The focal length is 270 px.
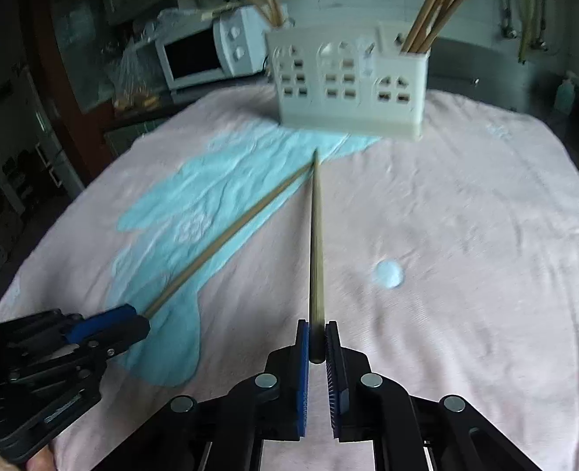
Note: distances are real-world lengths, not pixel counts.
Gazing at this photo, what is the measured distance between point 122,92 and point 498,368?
4.651 ft

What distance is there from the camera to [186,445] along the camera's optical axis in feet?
0.15

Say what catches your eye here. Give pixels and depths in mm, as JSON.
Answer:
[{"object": "holder", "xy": [349, 89], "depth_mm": 275}]

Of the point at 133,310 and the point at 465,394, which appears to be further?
the point at 133,310

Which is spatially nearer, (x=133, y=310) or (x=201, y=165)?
(x=133, y=310)

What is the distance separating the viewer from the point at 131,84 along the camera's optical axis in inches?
36.52

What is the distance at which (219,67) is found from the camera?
0.78 meters

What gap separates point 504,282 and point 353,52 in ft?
0.86

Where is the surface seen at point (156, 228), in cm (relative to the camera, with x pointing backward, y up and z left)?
(-25.2, 1.0, 13.5)

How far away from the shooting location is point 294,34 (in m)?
0.25

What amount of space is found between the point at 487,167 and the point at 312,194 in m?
0.20

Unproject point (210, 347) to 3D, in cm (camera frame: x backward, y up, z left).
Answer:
(-15.5, -6.9, 5.1)

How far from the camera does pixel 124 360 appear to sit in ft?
0.51

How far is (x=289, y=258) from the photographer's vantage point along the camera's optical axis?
0.19 meters

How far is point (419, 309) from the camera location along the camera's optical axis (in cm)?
14.6

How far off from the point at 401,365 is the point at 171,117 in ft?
3.08

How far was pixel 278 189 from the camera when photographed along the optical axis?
25.2 centimetres

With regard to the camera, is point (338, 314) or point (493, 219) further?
point (493, 219)
